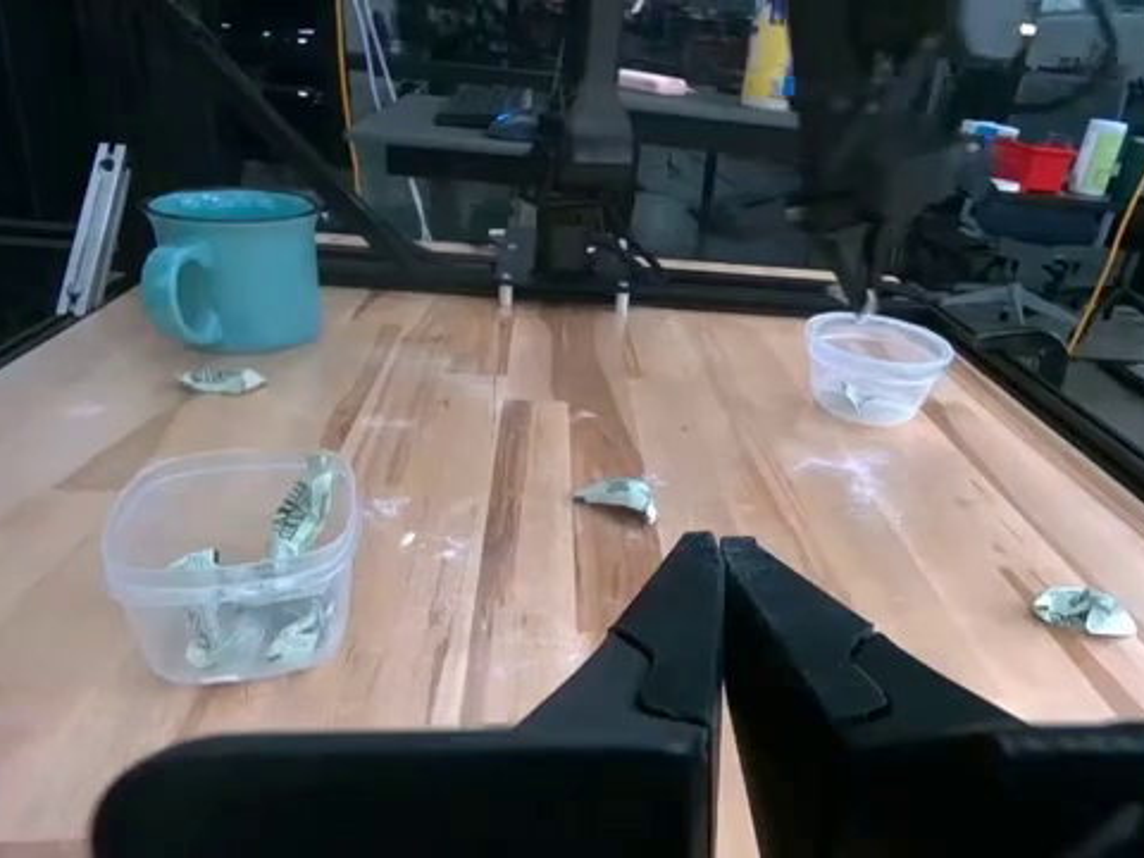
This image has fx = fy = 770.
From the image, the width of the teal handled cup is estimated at 0.109 m.
